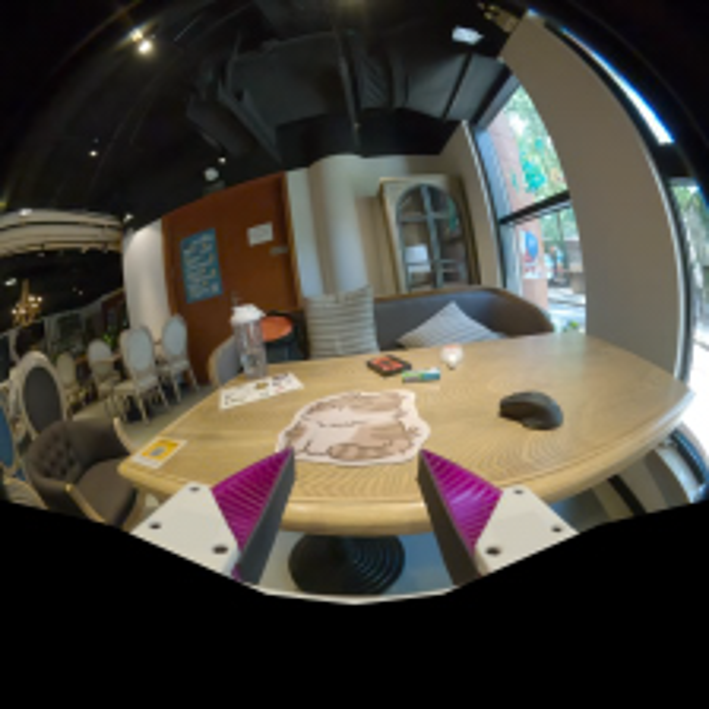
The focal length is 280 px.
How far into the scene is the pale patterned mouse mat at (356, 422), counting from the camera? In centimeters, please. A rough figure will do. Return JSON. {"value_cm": 48}
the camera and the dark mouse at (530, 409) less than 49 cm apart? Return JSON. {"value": true}
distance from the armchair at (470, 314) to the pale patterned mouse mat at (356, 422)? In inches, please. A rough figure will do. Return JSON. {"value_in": 57}
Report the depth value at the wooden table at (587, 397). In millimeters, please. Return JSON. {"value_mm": 373}
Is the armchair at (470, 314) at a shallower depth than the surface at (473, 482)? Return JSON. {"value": false}
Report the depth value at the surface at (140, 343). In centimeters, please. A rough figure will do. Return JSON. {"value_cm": 221}
